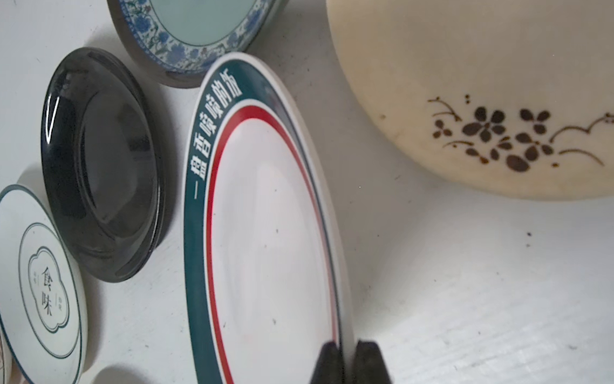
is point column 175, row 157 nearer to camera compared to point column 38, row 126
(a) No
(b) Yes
b
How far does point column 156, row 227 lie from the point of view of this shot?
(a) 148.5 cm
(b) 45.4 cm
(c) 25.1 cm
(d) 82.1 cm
c
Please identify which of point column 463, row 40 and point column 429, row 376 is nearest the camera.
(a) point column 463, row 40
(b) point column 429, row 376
a
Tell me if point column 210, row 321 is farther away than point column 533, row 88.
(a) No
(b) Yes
b
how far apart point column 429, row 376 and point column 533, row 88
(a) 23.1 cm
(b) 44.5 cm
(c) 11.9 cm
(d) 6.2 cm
c
